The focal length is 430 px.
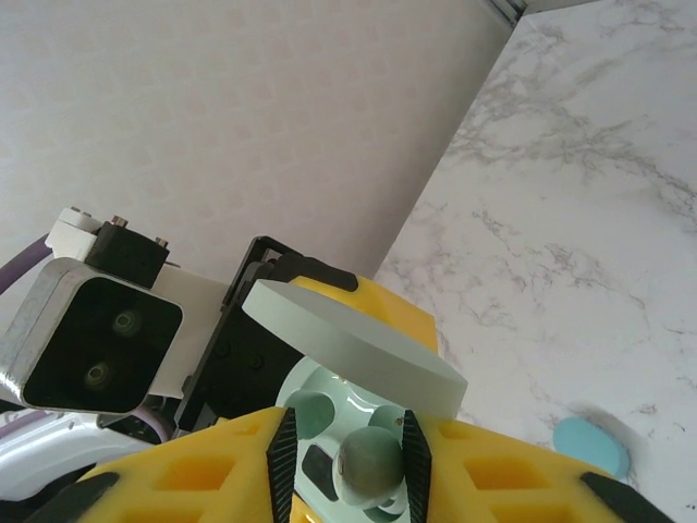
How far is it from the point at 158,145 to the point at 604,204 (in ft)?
1.888

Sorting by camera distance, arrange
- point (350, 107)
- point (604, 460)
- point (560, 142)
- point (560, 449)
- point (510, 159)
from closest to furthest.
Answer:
point (604, 460)
point (560, 449)
point (560, 142)
point (510, 159)
point (350, 107)

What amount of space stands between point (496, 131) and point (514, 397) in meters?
0.393

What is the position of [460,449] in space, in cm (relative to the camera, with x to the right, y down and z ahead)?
(1.8, 3.1, 7.0)

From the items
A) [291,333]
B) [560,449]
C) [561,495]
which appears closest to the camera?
[561,495]

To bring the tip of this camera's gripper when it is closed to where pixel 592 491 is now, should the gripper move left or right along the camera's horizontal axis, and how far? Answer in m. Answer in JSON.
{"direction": "right", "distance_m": 0.033}

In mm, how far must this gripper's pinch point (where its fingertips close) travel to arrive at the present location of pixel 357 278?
54

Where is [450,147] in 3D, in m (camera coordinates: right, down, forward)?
(0.169, -0.192, 0.719)

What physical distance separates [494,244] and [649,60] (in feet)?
0.876

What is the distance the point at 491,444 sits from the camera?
0.072 meters

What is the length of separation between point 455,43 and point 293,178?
37.2 centimetres

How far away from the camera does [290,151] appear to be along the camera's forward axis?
68.4 centimetres

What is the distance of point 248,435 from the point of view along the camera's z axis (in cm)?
7.6

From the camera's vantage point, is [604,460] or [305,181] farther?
[305,181]

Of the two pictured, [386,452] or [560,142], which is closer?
[386,452]

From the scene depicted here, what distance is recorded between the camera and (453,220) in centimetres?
64.6

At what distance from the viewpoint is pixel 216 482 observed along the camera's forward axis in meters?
0.071

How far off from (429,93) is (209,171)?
0.404 m

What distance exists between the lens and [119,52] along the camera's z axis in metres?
0.545

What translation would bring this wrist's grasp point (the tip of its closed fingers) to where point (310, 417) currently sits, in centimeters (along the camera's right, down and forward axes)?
(-1.2, 0.8, 2.4)

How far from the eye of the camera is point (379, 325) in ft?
0.327

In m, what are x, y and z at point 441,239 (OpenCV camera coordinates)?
(0.139, -0.034, 0.651)

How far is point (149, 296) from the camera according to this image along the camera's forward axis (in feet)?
0.466

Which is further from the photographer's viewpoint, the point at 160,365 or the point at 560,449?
the point at 560,449

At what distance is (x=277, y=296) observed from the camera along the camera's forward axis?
8.8 cm

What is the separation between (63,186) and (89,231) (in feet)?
1.709

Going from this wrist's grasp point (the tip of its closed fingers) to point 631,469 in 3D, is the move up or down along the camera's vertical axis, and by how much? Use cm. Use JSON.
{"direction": "down", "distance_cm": 13.8}
